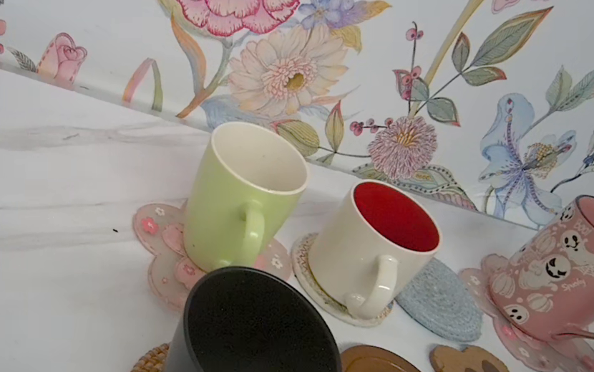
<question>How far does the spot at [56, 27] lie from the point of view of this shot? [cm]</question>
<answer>about 51.8 cm</answer>
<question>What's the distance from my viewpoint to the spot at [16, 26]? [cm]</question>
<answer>about 50.7 cm</answer>
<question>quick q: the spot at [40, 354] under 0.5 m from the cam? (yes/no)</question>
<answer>yes</answer>
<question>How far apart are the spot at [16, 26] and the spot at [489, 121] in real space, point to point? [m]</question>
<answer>about 0.601 m</answer>
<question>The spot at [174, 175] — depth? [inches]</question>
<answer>about 19.3 in</answer>
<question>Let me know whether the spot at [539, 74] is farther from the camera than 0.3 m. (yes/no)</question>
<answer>yes</answer>
